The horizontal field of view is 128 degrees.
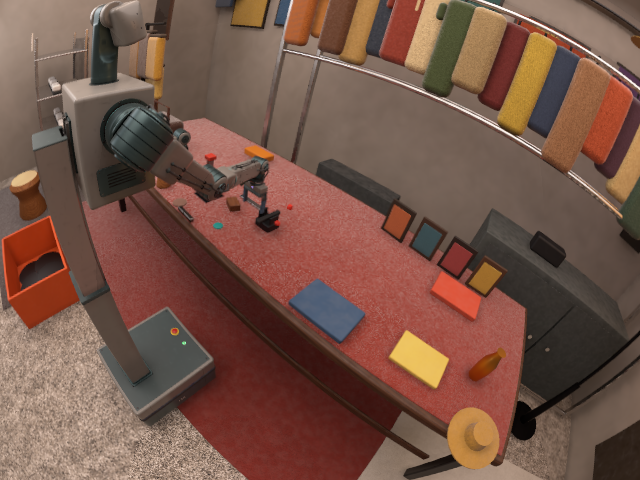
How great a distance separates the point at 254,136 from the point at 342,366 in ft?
12.426

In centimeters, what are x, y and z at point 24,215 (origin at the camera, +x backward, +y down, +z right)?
(-173.5, -24.2, -291.8)

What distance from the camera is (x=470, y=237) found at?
2.721m

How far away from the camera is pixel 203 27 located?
3378 mm

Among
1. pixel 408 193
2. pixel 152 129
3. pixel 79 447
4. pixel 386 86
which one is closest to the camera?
pixel 152 129

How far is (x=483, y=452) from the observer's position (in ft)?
2.351

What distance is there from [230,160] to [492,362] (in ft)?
6.458

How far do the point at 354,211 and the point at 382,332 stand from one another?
87.7cm

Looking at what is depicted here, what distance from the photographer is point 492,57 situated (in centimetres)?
115.4

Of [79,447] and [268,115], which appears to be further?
[268,115]

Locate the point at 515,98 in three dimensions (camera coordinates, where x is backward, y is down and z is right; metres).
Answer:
(-1.196, -0.787, 1.087)

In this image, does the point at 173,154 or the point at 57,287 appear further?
the point at 57,287

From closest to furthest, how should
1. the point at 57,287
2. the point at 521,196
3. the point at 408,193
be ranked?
the point at 57,287 < the point at 521,196 < the point at 408,193

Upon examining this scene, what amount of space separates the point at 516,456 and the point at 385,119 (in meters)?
3.286

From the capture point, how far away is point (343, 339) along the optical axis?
39.57 inches

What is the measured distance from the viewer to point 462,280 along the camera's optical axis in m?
1.500

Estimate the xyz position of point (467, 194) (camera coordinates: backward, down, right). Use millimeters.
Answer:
(-2577, -455, 1474)

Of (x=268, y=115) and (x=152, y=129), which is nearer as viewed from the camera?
(x=152, y=129)

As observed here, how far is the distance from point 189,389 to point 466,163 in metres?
2.866

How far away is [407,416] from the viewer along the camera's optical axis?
1503 mm

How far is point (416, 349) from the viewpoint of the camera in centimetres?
103.8

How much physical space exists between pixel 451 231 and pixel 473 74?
6.127 feet

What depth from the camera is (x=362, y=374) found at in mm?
939
